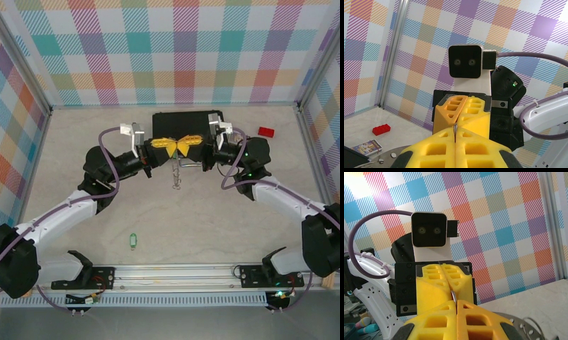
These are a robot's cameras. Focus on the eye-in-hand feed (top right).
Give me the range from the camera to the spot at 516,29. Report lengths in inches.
Roughly 24.6 inches from the viewpoint.

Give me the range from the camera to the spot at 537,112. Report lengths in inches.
Roughly 11.2 inches from the viewpoint.

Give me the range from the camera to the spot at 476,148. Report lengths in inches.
Roughly 2.8 inches from the viewpoint.

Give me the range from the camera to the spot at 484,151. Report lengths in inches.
Roughly 2.7 inches from the viewpoint.

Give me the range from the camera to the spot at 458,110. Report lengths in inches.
Roughly 4.7 inches from the viewpoint.

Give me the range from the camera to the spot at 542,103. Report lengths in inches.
Roughly 12.1 inches from the viewpoint.

